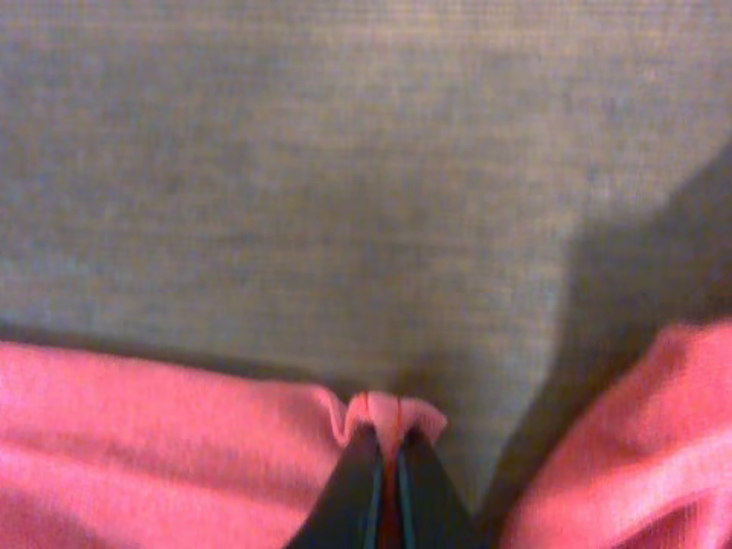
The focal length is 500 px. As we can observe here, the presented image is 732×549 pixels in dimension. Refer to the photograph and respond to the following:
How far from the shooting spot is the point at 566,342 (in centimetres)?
10.1

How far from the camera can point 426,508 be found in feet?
0.204

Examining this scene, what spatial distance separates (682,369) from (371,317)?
5.8 cm

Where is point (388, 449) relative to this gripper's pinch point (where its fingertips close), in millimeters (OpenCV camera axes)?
(0, 0, 3)

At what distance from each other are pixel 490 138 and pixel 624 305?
0.151 ft

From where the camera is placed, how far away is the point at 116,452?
105mm

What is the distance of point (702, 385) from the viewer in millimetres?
80

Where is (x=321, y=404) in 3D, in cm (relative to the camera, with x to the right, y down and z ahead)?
(-0.9, 2.7, 10.3)

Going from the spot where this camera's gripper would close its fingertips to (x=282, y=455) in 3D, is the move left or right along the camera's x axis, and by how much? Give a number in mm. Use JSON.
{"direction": "left", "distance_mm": 21}

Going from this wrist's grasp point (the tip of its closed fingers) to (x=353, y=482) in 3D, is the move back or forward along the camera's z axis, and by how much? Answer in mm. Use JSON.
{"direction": "back", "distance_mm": 25}

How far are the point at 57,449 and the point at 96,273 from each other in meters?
0.038

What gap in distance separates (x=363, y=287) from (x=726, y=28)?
10.1 centimetres

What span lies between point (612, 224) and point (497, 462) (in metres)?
0.055

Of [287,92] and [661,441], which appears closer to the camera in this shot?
[661,441]

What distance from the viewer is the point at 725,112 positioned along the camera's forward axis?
0.105m

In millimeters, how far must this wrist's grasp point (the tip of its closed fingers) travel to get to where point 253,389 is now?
31

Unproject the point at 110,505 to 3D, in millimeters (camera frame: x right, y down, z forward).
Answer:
(-52, 47, 103)

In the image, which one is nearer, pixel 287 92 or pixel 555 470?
pixel 555 470

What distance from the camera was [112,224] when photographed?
114 mm

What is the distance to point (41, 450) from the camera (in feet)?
0.349

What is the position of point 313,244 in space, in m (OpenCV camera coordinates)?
(-0.011, -0.006, 0.109)

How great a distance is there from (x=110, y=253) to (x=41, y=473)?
0.048m

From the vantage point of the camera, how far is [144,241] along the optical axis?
0.368 feet

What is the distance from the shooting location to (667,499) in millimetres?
80
